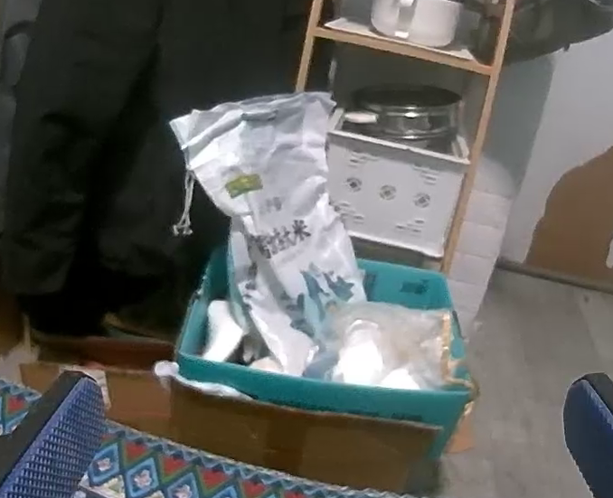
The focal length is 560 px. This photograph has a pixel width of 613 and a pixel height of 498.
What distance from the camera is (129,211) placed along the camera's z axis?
765 millimetres

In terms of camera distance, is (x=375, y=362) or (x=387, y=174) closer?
(x=375, y=362)

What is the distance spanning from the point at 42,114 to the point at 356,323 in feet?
1.50

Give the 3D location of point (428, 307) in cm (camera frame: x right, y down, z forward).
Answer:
(18.5, 9.1, 84.0)

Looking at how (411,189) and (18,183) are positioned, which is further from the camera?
(411,189)

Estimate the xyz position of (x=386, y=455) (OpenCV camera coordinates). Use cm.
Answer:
(9.9, 26.2, 67.1)

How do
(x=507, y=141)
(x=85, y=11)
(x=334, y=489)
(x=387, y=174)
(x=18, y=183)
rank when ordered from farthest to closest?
(x=507, y=141), (x=387, y=174), (x=18, y=183), (x=85, y=11), (x=334, y=489)

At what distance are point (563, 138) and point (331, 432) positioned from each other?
1.27 meters

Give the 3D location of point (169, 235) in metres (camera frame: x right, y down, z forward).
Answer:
(-0.185, -0.017, 0.740)

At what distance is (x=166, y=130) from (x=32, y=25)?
0.23 m

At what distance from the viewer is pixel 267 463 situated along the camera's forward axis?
0.68m

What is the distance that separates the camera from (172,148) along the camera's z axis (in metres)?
0.70

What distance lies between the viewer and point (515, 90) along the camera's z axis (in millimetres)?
1059

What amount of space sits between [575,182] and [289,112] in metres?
1.23

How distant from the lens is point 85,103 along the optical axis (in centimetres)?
62.2

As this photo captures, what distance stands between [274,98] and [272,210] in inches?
5.46

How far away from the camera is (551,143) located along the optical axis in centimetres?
154.2

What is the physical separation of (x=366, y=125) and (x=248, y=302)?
38.8 cm

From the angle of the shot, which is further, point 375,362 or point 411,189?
point 411,189

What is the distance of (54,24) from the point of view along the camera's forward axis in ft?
1.95

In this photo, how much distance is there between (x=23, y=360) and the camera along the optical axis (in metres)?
1.01

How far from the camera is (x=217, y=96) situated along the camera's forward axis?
0.70m

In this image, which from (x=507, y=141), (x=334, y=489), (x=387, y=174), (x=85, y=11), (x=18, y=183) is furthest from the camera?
(x=507, y=141)
